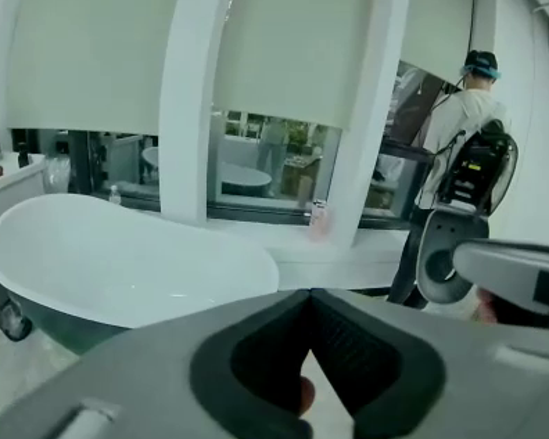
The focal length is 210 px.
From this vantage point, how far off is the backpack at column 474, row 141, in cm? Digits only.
57.7
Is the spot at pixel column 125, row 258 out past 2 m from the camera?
No
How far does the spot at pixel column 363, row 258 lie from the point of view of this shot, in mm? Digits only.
1259
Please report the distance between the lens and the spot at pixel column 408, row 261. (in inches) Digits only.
40.7
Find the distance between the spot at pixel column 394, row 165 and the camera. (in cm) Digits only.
161.3
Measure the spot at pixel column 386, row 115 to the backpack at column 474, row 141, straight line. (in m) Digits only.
0.451
